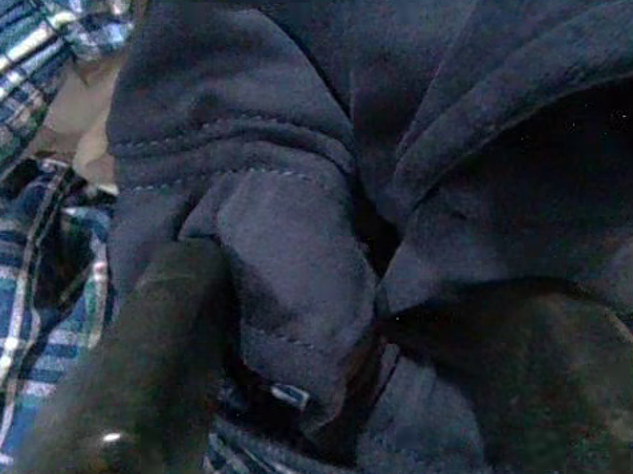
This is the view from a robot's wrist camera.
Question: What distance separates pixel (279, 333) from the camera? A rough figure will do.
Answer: 9cm

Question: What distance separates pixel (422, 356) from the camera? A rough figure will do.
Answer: 10cm

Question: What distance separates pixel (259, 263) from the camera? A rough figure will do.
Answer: 9cm

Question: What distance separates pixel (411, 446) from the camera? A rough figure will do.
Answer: 10cm

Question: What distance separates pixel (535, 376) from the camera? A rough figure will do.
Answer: 8cm

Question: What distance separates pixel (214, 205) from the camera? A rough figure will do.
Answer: 9cm

